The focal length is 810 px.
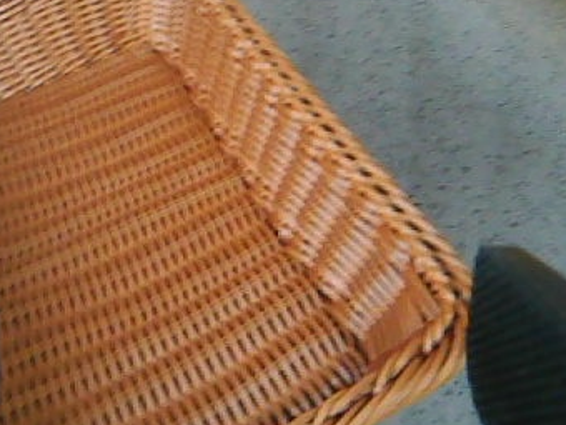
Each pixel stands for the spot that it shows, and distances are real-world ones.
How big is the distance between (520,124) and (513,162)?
2.8 cm

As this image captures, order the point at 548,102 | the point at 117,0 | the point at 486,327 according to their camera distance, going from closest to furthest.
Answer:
the point at 486,327 → the point at 548,102 → the point at 117,0

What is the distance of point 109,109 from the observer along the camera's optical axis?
1.527ft

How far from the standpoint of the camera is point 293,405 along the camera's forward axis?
33.9 centimetres

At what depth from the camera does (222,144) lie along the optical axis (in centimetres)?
43.8

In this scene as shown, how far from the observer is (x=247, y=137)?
0.418m

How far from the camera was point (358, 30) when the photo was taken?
0.509m

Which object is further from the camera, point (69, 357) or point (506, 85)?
point (506, 85)

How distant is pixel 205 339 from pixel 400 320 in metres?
0.088

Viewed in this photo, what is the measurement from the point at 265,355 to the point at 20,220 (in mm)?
154

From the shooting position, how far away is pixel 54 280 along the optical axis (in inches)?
15.50

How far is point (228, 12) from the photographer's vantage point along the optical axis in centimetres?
42.7

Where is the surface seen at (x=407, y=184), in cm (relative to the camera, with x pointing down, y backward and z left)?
(-1.5, -42.3, -6.3)

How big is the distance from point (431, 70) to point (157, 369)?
23.7cm

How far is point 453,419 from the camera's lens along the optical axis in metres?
0.344

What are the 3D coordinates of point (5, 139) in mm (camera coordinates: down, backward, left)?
(-42, -462, 159)

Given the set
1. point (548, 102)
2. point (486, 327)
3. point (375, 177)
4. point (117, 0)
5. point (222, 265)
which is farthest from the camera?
point (117, 0)

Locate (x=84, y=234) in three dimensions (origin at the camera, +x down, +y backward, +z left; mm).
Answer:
(11, -410, 99)

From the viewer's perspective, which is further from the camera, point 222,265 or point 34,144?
point 34,144

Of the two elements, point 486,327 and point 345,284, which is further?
point 345,284

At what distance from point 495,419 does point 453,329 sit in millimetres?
195

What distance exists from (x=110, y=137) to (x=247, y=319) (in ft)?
0.478

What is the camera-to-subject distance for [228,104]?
17.00 inches
